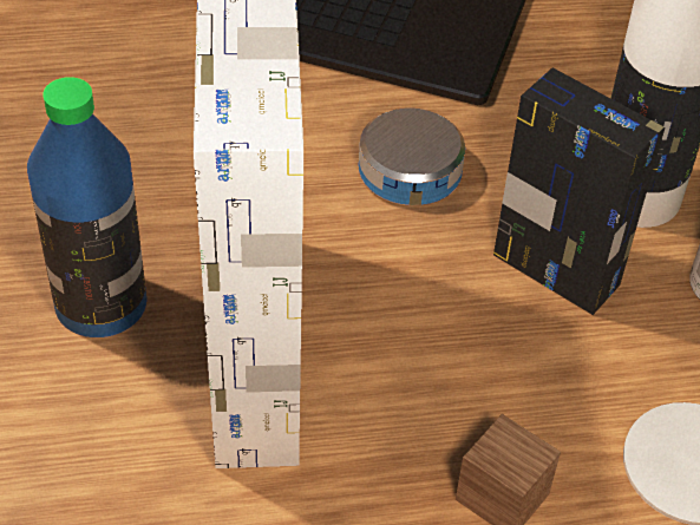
farther object (the box located at (x=575, y=189) | point (x=326, y=14)):
Point (x=326, y=14).
the bottle located at (x=86, y=216) camera depth:
0.91 m.
nearer of point (x=17, y=168) and the coaster located at (x=694, y=464):
The coaster located at (x=694, y=464).
3D distance between the coaster located at (x=694, y=464) and point (x=393, y=197):
0.32 m.
distance from camera to point (x=465, y=464):
0.89 m.
